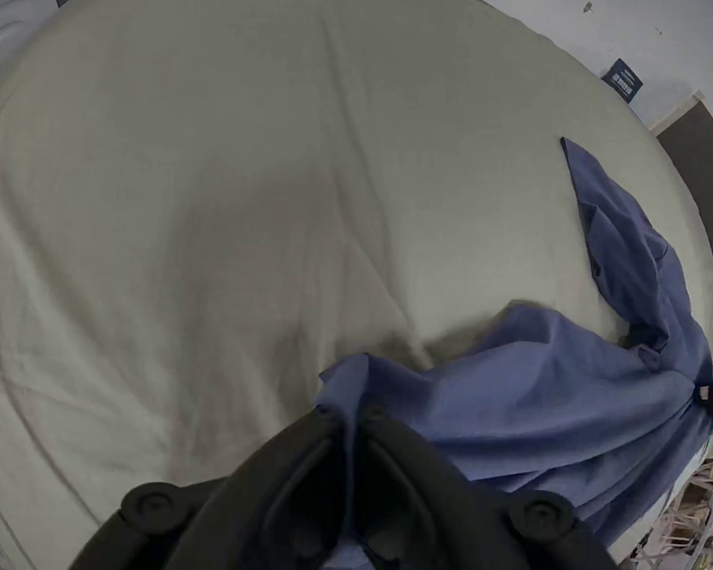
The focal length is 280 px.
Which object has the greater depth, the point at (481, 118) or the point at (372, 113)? point at (481, 118)
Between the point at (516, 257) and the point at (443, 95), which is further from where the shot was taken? point at (443, 95)
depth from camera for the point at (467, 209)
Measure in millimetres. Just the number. 150
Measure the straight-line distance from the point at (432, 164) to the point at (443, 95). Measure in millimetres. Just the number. 85
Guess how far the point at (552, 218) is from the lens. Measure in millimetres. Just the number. 170
